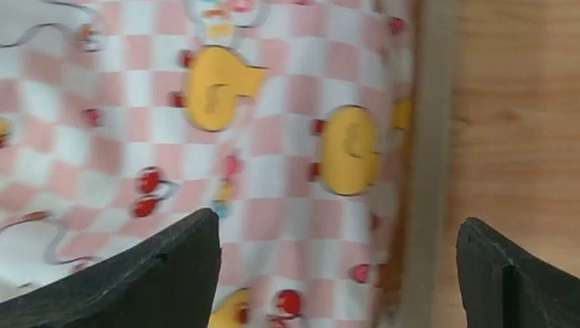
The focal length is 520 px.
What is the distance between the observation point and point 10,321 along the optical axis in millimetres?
83

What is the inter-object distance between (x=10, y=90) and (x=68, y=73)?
24 millimetres

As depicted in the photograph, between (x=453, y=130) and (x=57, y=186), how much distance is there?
23.9cm

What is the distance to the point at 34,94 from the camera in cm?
24.0

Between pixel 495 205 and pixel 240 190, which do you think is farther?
pixel 495 205

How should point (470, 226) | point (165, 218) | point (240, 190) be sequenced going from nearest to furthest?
point (470, 226) < point (240, 190) < point (165, 218)

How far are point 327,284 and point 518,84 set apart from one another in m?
0.22

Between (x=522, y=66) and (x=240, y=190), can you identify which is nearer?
(x=240, y=190)

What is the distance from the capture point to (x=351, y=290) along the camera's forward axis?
213 mm

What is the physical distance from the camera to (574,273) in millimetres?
313

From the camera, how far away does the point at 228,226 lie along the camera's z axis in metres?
0.20

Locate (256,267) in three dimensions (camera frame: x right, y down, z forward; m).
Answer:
(-0.012, 0.040, 0.203)

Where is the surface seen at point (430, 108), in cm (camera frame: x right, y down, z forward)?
(6.8, -2.7, 24.7)

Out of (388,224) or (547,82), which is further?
(547,82)

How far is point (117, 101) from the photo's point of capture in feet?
0.82

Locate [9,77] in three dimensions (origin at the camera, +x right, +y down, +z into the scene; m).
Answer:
(-0.118, -0.037, 0.237)

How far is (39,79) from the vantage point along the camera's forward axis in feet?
0.79

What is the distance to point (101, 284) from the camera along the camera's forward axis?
9.9 centimetres

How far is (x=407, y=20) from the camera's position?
0.811 ft

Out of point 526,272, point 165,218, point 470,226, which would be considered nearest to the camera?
point 526,272

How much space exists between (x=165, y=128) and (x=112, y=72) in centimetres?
3.7

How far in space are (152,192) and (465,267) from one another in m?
0.15

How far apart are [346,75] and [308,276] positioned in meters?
0.08
